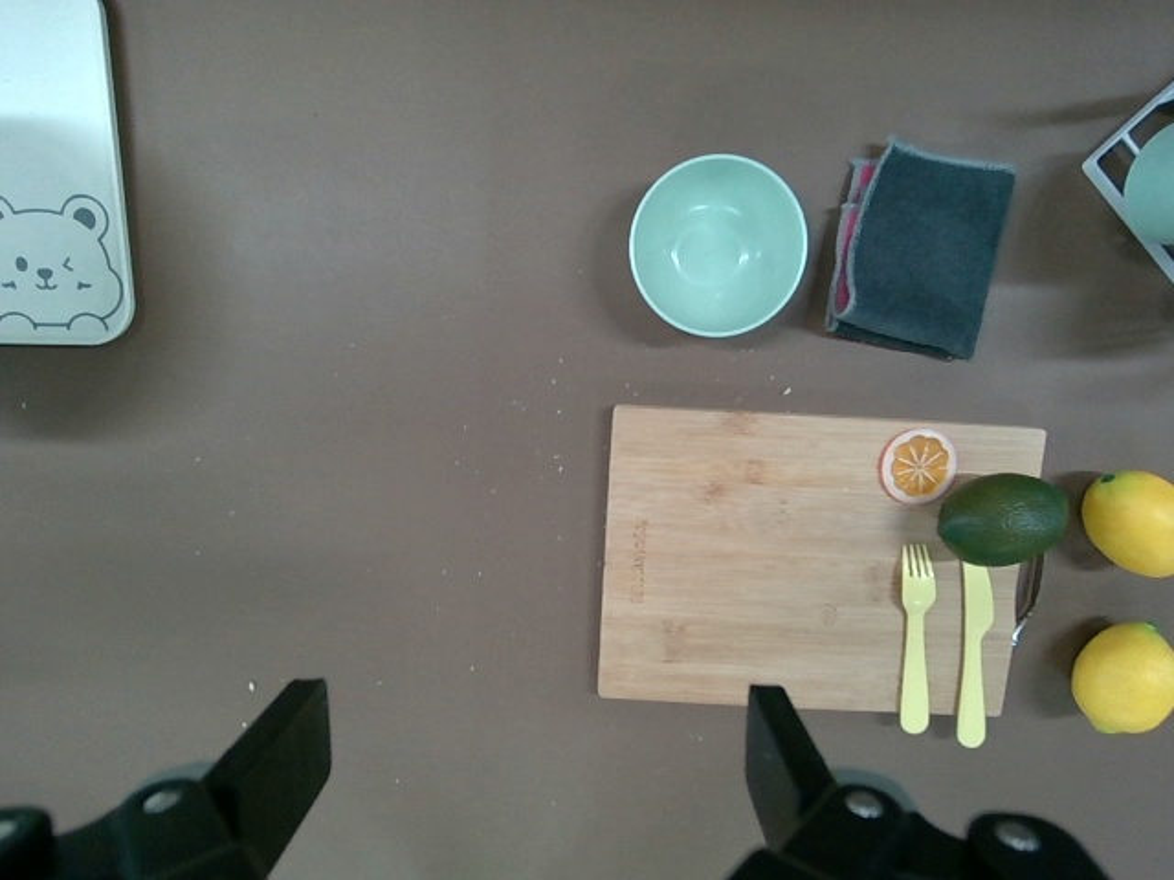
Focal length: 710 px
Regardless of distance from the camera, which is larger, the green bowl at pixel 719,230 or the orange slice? green bowl
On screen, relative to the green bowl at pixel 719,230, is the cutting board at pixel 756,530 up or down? down
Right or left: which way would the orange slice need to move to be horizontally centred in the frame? left
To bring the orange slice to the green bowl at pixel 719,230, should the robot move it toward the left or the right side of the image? left
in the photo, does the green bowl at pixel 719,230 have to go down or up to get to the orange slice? down
